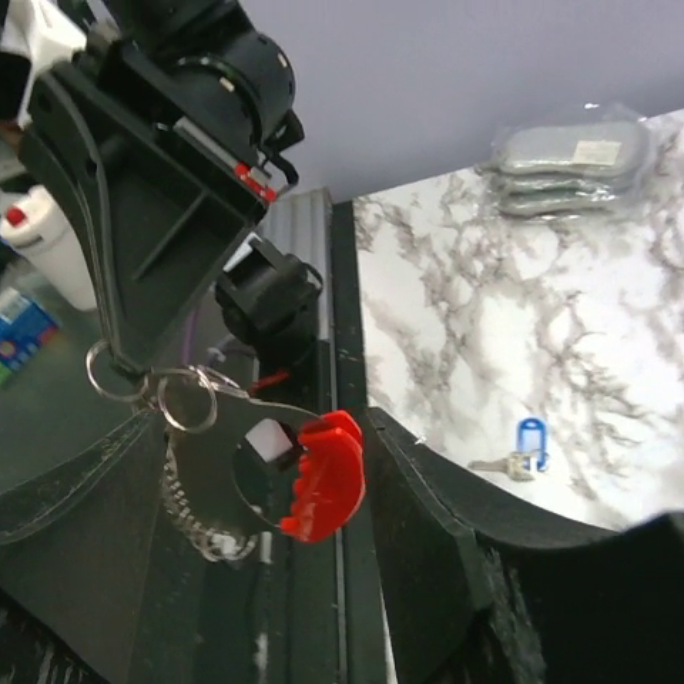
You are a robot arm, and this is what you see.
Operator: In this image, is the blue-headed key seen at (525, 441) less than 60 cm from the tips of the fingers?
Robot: yes
